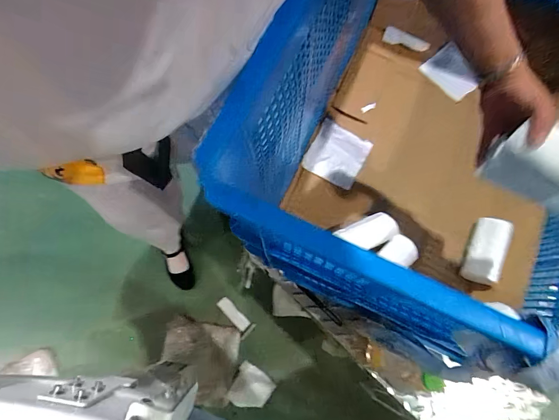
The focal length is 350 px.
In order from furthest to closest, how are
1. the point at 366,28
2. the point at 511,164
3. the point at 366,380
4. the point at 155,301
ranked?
1. the point at 155,301
2. the point at 366,380
3. the point at 366,28
4. the point at 511,164

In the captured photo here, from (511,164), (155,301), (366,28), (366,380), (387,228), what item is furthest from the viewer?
(155,301)

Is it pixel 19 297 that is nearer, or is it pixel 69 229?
pixel 19 297

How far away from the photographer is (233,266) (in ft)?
4.024

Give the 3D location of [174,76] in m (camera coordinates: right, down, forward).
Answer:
(-0.082, -0.104, 0.269)

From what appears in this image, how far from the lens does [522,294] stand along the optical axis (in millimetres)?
664

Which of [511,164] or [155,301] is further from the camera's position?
[155,301]

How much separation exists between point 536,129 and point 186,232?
107.3 cm

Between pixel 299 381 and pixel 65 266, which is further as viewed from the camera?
pixel 65 266

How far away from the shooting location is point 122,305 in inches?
47.39

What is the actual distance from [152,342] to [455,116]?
3.677 ft

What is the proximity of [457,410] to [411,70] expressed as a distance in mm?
793

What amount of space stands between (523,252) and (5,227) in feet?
4.978

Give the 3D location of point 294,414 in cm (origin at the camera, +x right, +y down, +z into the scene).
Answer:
(4.6, 64.9, 109.5)

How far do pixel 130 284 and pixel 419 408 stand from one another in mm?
989

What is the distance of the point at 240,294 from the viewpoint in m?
1.199

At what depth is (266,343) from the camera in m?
1.151

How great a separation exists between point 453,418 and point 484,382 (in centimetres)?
10.1

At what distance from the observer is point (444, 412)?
0.672 m

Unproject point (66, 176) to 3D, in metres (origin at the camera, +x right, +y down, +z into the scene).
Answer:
(-0.339, -0.053, 0.543)

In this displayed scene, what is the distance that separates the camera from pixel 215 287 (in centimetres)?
121.3

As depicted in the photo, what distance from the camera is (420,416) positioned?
68.2cm

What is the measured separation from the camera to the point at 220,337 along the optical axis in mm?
1152
